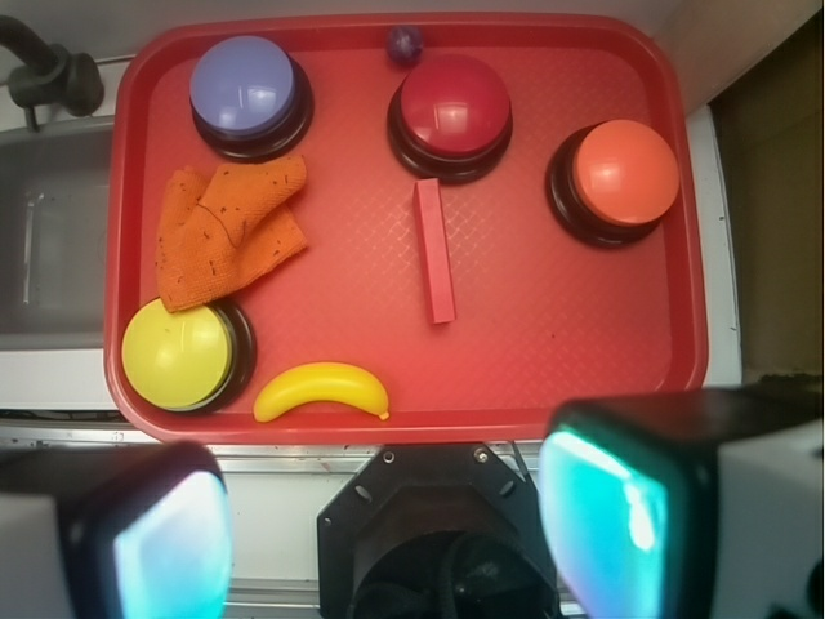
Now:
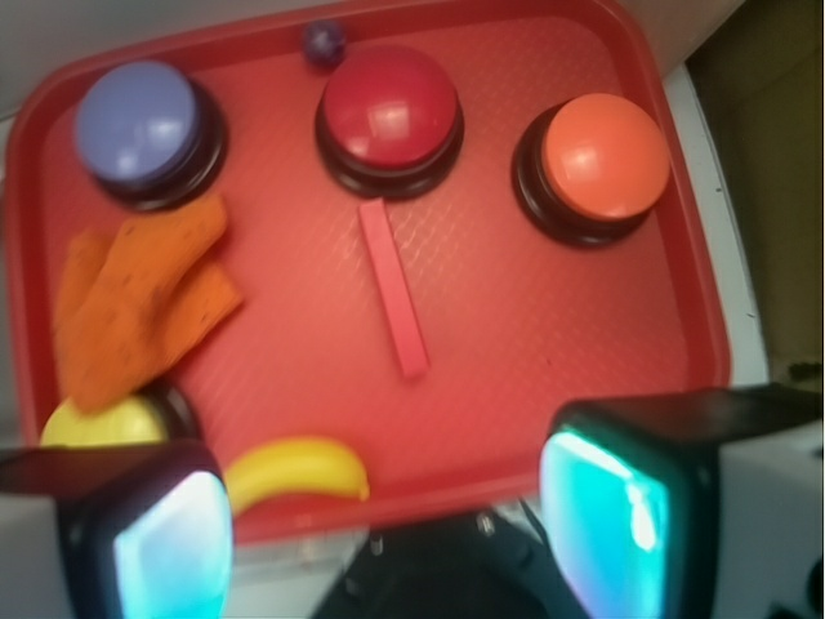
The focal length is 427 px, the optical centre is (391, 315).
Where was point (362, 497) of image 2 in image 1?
[382, 417]
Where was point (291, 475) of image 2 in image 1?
[327, 392]
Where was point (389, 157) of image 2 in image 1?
[448, 146]
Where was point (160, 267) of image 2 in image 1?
[249, 205]
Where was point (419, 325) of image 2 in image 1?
[450, 287]
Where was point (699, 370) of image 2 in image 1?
[679, 365]
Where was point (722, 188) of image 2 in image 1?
[725, 218]
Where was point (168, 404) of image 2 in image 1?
[234, 319]
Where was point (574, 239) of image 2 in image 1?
[589, 237]
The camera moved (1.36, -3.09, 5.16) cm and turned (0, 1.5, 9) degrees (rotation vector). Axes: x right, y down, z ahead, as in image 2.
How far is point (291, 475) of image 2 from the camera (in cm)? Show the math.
Match in image 1: (327, 392)
Lens distortion: small
With the camera's turn undone = (327, 392) rotated by (0, -1.5, -9) degrees = (328, 402)
Parallax in y = 402 - 475 = -73 px
Pixels from centre = 402 - 315 = 87 px
Depth = (focal length * move down - pixels from centre * move ahead) / parallax = (427 * (-3.09) - 87 * 5.16) / (-73) = (-1319.43 - 448.92) / (-73) = -1768.35 / (-73) = 24.2 cm
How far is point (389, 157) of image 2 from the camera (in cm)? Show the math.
Match in image 1: (448, 146)
Lens distortion: small
With the camera's turn undone = (448, 146) rotated by (0, -1.5, -9) degrees = (410, 140)
Parallax in x = 410 - 389 = 21 px
Pixels from centre = 410 - 391 = 19 px
Depth = (focal length * move right - pixels from centre * move ahead) / parallax = (427 * 1.36 - 19 * 5.16) / 21 = (580.72 - 98.04) / 21 = 482.68 / 21 = 23.0 cm
